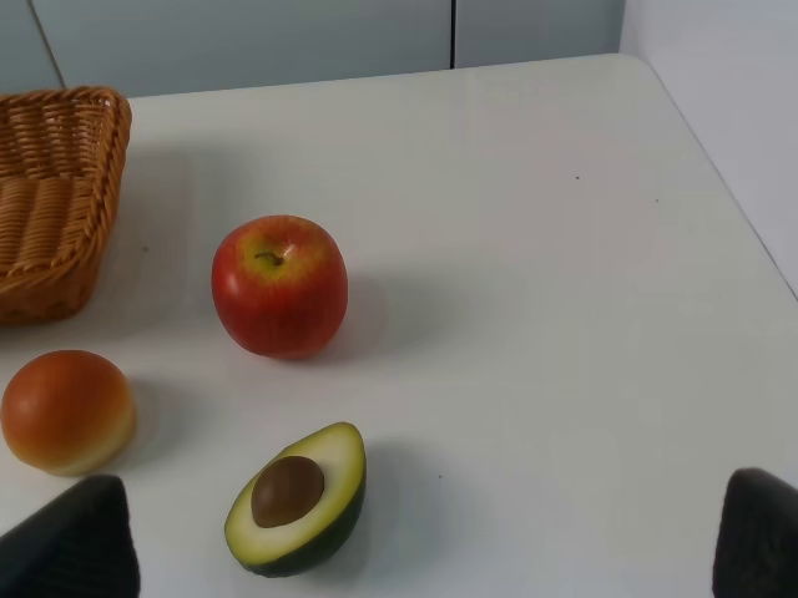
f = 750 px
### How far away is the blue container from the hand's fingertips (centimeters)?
blue container not found

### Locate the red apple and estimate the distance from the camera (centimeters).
[278, 284], 41.5 cm

